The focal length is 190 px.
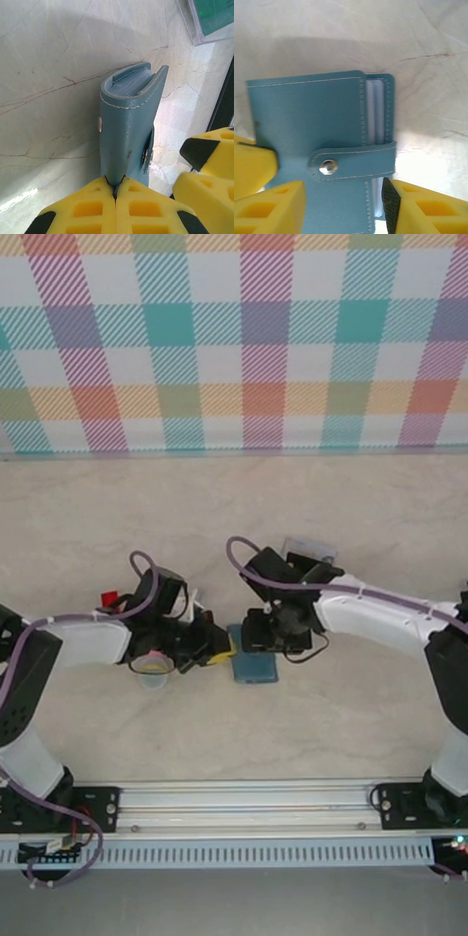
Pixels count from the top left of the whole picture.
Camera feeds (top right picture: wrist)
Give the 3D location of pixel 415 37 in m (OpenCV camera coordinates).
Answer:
(0.036, -0.045, 0.109)

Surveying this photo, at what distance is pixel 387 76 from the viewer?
0.372 ft

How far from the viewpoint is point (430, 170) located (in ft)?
0.422

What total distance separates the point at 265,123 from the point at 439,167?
0.112 metres

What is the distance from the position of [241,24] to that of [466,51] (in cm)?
14.5

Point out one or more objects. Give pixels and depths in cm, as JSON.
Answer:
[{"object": "card holder", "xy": [310, 112], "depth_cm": 10.5}]

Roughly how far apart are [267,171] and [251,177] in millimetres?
10

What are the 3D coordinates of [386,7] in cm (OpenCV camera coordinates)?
(2.0, -6.2, 10.8)

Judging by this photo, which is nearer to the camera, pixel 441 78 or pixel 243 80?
pixel 441 78

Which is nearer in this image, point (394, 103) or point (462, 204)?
point (462, 204)

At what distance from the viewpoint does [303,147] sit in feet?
0.366

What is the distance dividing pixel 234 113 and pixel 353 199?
117 millimetres

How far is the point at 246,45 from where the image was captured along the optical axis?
5.27 inches

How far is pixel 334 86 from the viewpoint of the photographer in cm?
10.2

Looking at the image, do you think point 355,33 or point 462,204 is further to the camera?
point 355,33

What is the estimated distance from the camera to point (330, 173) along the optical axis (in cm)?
11.2

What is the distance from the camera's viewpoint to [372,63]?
118mm

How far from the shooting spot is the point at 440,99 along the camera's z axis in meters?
0.115
